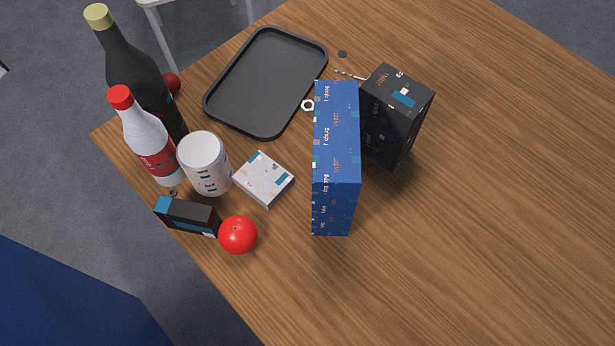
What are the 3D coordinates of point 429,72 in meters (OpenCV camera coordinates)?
(0.249, -0.206, 0.849)

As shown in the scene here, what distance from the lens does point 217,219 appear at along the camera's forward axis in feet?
2.204

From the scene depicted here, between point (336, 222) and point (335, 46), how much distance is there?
425 mm

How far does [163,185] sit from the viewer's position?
0.739 meters

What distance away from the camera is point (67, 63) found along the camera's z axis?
6.434ft

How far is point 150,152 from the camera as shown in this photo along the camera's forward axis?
0.631 m

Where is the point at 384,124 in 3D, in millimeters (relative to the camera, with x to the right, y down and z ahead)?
(121, -76, 650)

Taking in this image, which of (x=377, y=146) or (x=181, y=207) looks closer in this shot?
(x=181, y=207)

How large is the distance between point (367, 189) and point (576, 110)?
0.447 metres

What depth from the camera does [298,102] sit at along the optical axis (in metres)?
0.799

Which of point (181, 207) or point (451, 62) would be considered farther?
point (451, 62)

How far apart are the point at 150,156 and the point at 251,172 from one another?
167mm

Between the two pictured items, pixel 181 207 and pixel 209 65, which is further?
pixel 209 65

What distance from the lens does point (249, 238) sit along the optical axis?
2.119 ft

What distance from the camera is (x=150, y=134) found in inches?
23.94

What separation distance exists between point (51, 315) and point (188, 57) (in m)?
1.474

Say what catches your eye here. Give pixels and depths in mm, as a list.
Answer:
- tray [265, 82]: 837 mm
- box [263, 180]: 713 mm
- bottle [135, 72]: 587 mm

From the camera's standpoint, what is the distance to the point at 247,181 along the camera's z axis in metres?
0.712
